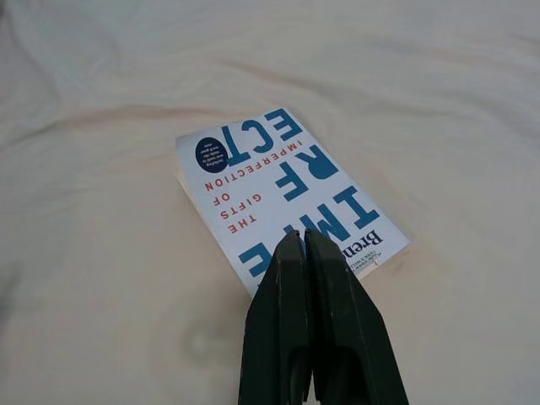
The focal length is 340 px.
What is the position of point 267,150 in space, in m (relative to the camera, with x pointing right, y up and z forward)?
(-0.003, 0.047, 0.344)

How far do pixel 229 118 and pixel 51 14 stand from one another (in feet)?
1.346

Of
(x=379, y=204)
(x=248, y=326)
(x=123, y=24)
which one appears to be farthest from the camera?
(x=123, y=24)

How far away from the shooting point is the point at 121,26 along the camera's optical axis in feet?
1.698

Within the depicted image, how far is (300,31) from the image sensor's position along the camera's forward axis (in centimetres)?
45.4

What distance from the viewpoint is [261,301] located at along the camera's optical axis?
0.076m

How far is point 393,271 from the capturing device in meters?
0.292

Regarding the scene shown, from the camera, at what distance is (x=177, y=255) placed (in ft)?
1.095

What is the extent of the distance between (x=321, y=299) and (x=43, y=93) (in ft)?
1.773

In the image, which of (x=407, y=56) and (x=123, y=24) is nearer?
(x=407, y=56)

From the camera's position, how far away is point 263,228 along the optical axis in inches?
11.94

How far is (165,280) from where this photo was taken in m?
0.324

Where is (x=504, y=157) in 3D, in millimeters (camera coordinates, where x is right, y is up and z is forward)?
(222, 38, 325)

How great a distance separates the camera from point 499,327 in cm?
26.3

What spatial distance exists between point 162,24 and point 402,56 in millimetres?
345

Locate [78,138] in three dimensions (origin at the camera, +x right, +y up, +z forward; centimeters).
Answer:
(-24.0, 7.3, 42.5)

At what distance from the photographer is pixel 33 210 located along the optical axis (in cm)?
38.6

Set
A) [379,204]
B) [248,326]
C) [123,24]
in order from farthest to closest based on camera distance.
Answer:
[123,24]
[379,204]
[248,326]

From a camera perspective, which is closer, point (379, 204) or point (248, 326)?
point (248, 326)

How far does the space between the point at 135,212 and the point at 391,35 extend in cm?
37.1

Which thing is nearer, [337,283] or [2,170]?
[337,283]

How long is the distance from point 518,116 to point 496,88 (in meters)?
0.041

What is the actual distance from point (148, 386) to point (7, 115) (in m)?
0.414
